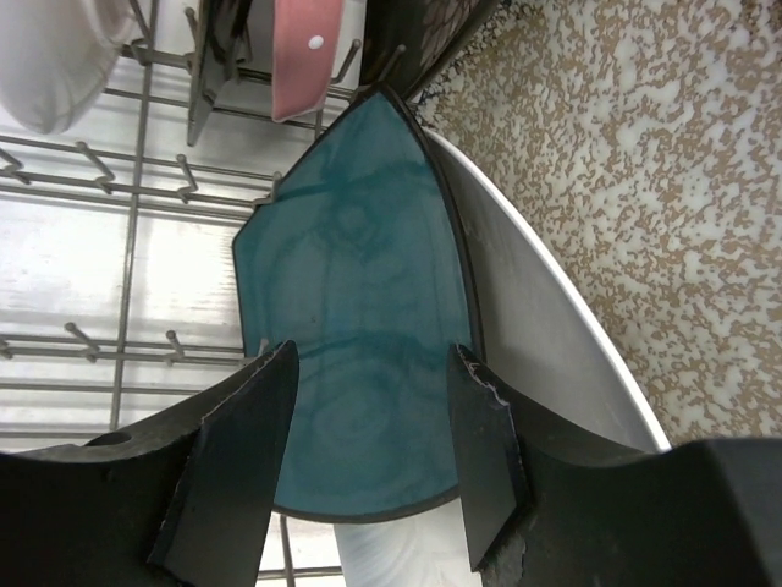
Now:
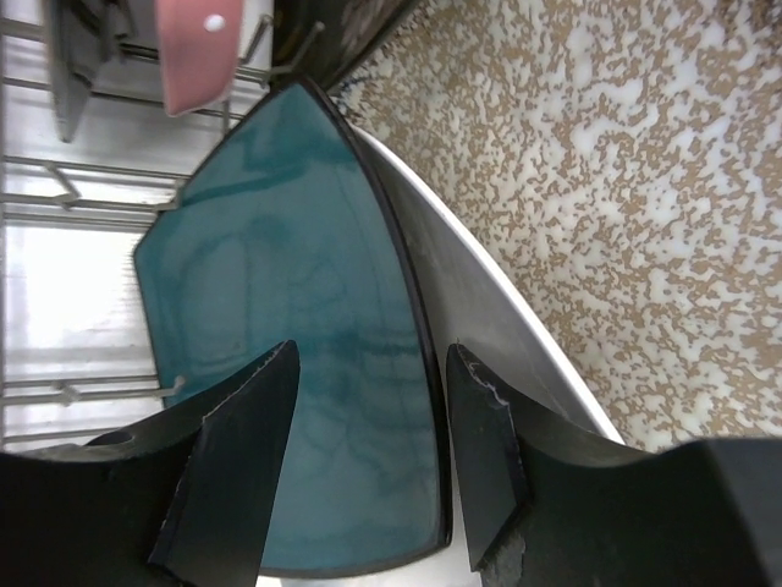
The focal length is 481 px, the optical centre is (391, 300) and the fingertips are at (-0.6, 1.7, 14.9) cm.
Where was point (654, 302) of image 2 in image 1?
[688, 282]
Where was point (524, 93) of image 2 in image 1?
[577, 99]
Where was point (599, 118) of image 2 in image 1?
[641, 117]
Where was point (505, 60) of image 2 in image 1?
[561, 71]
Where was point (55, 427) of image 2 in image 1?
[158, 385]
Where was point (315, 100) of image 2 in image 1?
[391, 105]
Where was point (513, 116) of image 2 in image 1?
[567, 120]
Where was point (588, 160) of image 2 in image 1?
[631, 155]
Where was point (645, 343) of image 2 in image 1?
[680, 321]
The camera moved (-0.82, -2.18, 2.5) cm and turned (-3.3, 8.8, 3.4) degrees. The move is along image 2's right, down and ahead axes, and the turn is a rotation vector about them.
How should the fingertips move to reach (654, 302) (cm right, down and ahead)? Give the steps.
Match in image 1: (688, 282)
Lens distortion: small
Without the rotation = (688, 282) rotated by (3.3, -8.8, -3.4) degrees = (593, 242)
Parallax in x = 593 − 654 = -61 px
Pixels from centre = 593 − 391 = 202 px
Depth = (focal length × move right − pixels from centre × move ahead) ÷ parallax = (481 × (-0.82) − 202 × 2.5) ÷ (-61) = (-394.42 − 505) ÷ (-61) = -899.42 ÷ (-61) = 14.7 cm
Right of the camera = (x − centre x) × depth ÷ focal length = (654 − 391) × 14.7 ÷ 481 = 8.0 cm
Down from the camera = (y − centre y) × depth ÷ focal length = (302 − 300) × 14.7 ÷ 481 = 0.1 cm
From the fingertips = (right, down, depth) − fingertips = (8.0, 0.1, 14.7) − (-0.6, 1.7, 14.9) = (8.6, -1.6, -0.2) cm
Between the fingers? no
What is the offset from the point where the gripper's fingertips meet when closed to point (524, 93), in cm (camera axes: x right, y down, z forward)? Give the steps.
Match in image 1: (577, 99)
Lens distortion: small
Without the rotation = (577, 99) rotated by (3.3, -8.8, -3.4) degrees = (487, 67)
Parallax in x = 487 − 524 = -37 px
Pixels from centre = 487 − 391 = 96 px
Depth = (focal length × move right − pixels from centre × move ahead) ÷ parallax = (481 × (-0.82) − 96 × 2.5) ÷ (-37) = (-394.42 − 240) ÷ (-37) = -634.42 ÷ (-37) = 17.1 cm
Right of the camera = (x − centre x) × depth ÷ focal length = (524 − 391) × 17.1 ÷ 481 = 4.7 cm
Down from the camera = (y − centre y) × depth ÷ focal length = (93 − 300) × 17.1 ÷ 481 = -7.4 cm
From the fingertips = (right, down, depth) − fingertips = (4.7, -7.4, 17.1) − (-0.6, 1.7, 14.9) = (5.3, -9.1, 2.2) cm
Between the fingers? no
